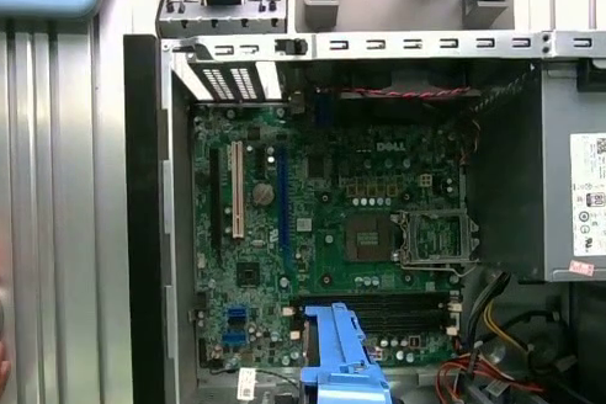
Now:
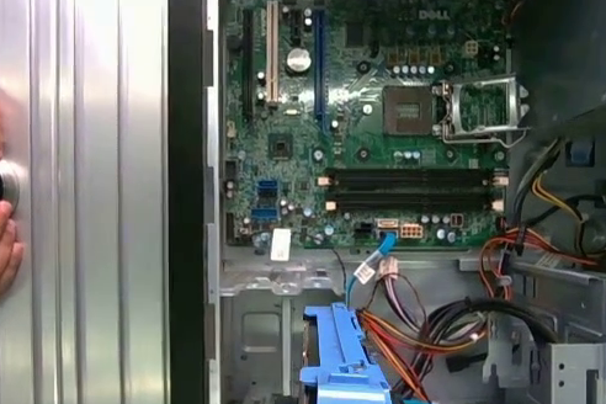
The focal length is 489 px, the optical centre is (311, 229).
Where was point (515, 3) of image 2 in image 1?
[467, 135]
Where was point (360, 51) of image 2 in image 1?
[321, 182]
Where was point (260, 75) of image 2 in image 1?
[227, 209]
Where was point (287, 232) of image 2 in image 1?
[252, 371]
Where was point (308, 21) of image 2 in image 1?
[271, 159]
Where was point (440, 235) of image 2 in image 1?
[399, 356]
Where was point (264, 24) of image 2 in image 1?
[229, 159]
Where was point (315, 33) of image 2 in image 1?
[278, 169]
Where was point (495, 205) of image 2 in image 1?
[449, 330]
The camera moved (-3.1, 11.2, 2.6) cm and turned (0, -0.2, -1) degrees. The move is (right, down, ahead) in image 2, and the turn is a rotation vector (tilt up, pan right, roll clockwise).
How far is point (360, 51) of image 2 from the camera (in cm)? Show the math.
Match in image 1: (321, 182)
Lens distortion: small
Corrected for the turn = (321, 182) rotated by (0, 0.2, 1) degrees = (324, 182)
Shift in y = 182 - 51 = 131 px
Pixels from centre = 182 - 229 = -47 px
Depth = (focal length * move down - pixels from centre * move ahead) / shift = (489 * 11.2 - (-47) * 2.6) / 131 = (5476.8 - (-122.2)) / 131 = 5599 / 131 = 42.7 cm
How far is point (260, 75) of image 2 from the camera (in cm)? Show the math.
Match in image 1: (227, 209)
Lens distortion: small
Corrected for the turn = (227, 209) rotated by (0, 0.2, 1) degrees = (229, 208)
Shift in y = 208 - 75 = 133 px
Pixels from centre = 208 - 229 = -21 px
Depth = (focal length * move down - pixels from centre * move ahead) / shift = (489 * 11.2 - (-21) * 2.6) / 133 = (5476.8 - (-54.6)) / 133 = 5531.4 / 133 = 41.6 cm
